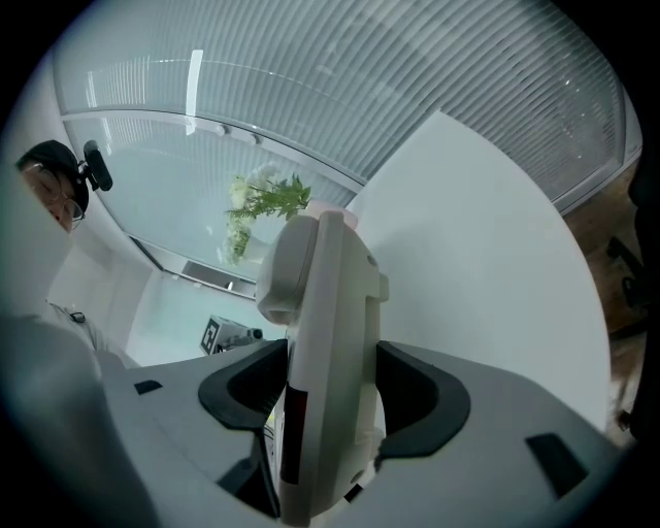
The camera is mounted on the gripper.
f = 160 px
Query: Depth estimate for the point at [347, 272], please.
[A] 2.0 inches [B] 3.6 inches
Result: [B] 3.6 inches
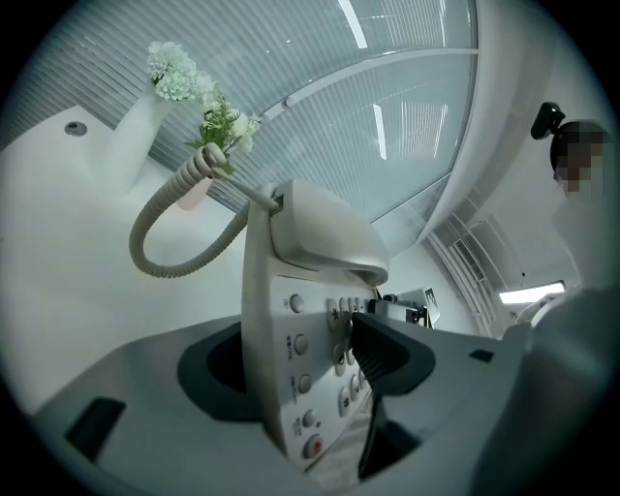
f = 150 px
Query: Depth estimate for the handset at pixel [325, 232], please.
[A] 1.3 inches [B] 5.8 inches [C] 2.7 inches [D] 12.5 inches
Result: [C] 2.7 inches
